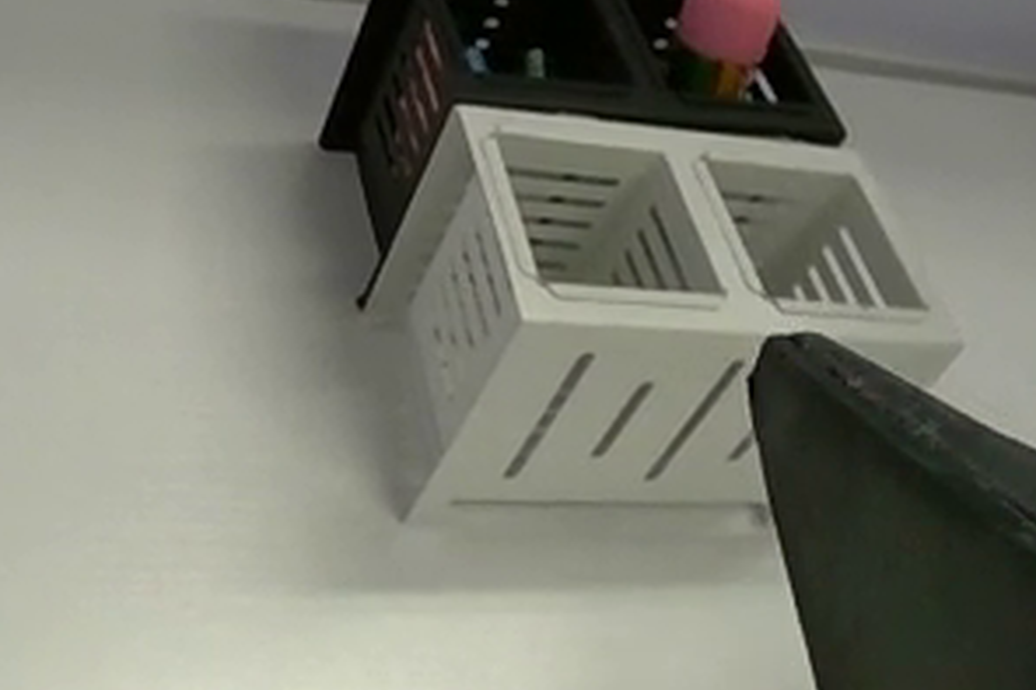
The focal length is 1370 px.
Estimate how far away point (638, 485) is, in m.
0.55
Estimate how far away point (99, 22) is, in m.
0.69
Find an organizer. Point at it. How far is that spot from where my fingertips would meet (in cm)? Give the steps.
Where the fingertips would meet: pixel (344, 358), depth: about 14.9 cm
Organizer: pixel (523, 313), depth: about 45.6 cm
Ahead = object depth - fingertip depth = 45.6 - 14.9 = 30.7 cm
Right of the fingertips: about 4.7 cm
Down from the fingertips: about 1.8 cm
Total distance = sqrt(ahead^2 + right^2 + down^2) = sqrt(30.7^2 + 4.7^2 + 1.8^2) = 31.1 cm
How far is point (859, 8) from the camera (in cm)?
90.2
